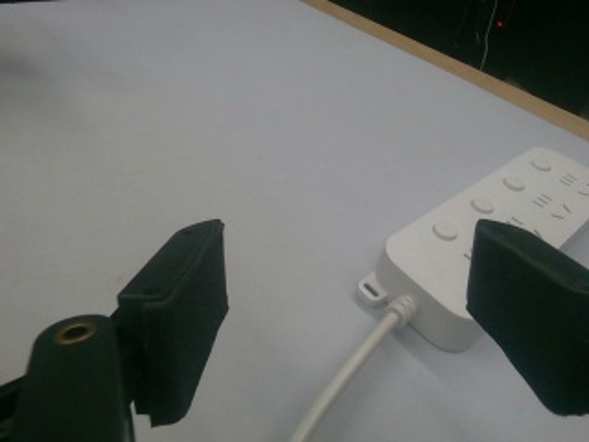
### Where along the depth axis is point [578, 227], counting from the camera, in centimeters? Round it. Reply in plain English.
In this image, the depth of point [578, 227] is roughly 25 centimeters.

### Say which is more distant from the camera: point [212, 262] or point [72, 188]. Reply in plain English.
Of point [212, 262] and point [72, 188], the one sitting further away is point [72, 188].

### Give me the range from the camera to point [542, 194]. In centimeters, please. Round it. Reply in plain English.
The depth of point [542, 194] is 27 centimeters.

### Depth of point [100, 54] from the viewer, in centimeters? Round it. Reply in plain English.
The distance from the camera to point [100, 54] is 43 centimeters.

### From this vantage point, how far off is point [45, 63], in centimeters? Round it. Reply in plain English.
Along the camera's viewing axis, point [45, 63] is 40 centimeters out.

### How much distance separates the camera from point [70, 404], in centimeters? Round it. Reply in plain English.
The camera sees point [70, 404] at a depth of 5 centimeters.

